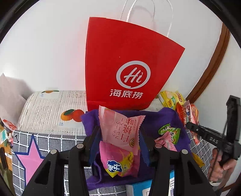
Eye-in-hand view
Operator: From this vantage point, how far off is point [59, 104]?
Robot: around 11.2 inches
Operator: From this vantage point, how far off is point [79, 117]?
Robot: around 10.9 inches
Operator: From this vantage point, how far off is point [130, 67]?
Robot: around 7.5 inches
